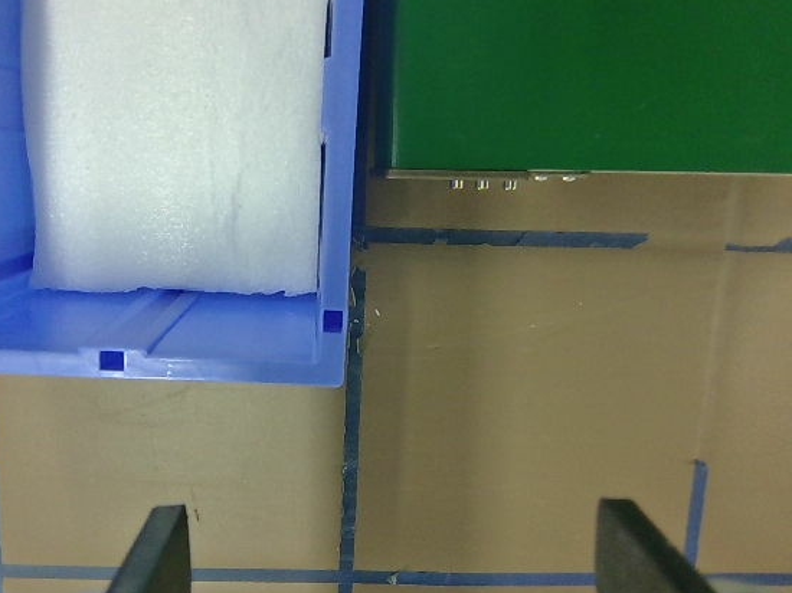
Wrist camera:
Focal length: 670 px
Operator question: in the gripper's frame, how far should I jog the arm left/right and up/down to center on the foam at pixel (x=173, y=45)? 10.4 centimetres left, then 16.2 centimetres up
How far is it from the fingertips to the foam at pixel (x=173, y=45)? roughly 30.0 centimetres
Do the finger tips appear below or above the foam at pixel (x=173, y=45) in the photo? below
